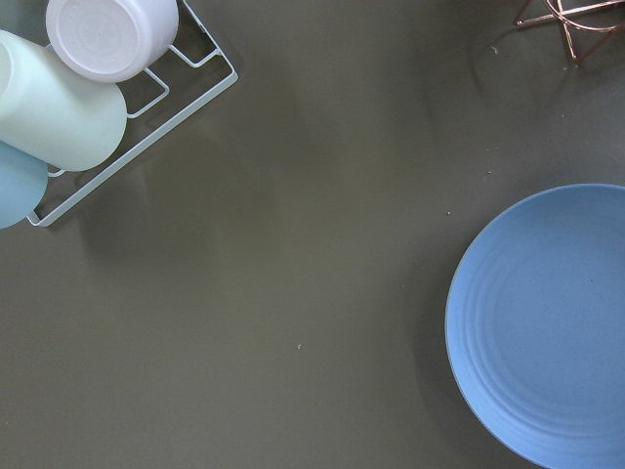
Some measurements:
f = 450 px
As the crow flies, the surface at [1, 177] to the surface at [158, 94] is 16.1 cm.
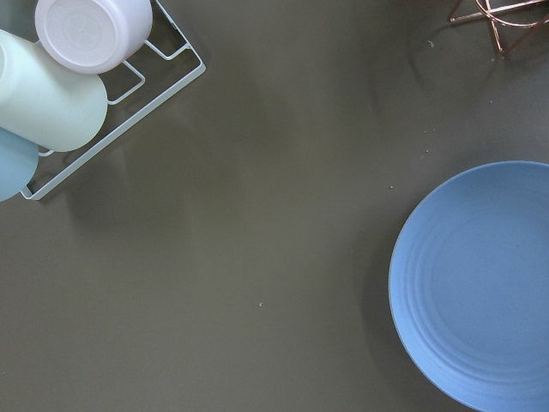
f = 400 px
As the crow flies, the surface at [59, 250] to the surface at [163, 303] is 12.2 cm.
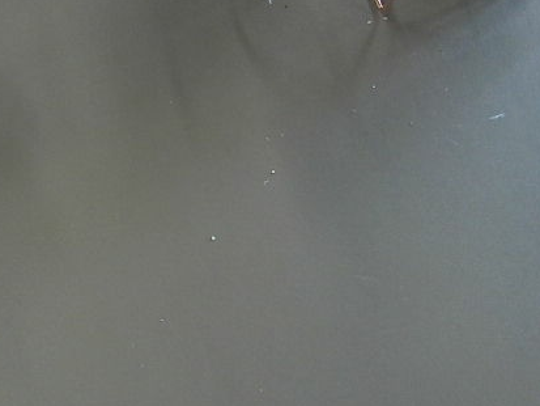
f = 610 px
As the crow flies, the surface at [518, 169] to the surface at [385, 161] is 7.4 cm.
